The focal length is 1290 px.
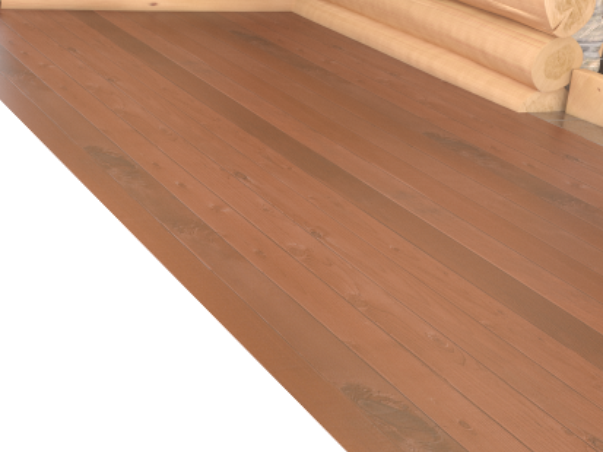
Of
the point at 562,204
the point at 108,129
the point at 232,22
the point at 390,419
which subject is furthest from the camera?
the point at 232,22

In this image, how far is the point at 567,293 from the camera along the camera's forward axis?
506cm

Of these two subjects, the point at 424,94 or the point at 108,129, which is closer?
the point at 108,129

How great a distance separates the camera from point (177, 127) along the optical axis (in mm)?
6781

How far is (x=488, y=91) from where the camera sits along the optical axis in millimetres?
8080

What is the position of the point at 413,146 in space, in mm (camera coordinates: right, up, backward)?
(590, 417, -6876)

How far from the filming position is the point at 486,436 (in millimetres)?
3869

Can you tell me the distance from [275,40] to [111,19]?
47.3 inches

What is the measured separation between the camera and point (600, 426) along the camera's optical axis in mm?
4009

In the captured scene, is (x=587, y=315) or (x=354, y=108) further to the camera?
(x=354, y=108)

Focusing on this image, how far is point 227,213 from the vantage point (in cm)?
556

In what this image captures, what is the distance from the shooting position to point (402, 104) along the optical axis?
7745 mm

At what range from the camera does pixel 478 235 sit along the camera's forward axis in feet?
18.4

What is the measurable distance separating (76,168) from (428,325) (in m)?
2.09

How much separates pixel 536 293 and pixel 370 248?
0.71 m

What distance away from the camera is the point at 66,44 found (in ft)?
27.6

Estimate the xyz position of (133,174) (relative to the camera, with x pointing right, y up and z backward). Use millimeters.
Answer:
(-774, 238, -5953)

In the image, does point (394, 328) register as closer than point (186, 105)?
Yes

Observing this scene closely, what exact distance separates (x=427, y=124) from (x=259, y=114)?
95 cm

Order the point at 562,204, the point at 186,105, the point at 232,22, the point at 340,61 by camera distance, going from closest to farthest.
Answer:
1. the point at 562,204
2. the point at 186,105
3. the point at 340,61
4. the point at 232,22

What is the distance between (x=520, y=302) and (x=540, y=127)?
2.80m

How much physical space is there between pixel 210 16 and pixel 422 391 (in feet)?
20.2

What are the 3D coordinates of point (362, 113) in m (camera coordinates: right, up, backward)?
(0.35, 0.64, -7.45)
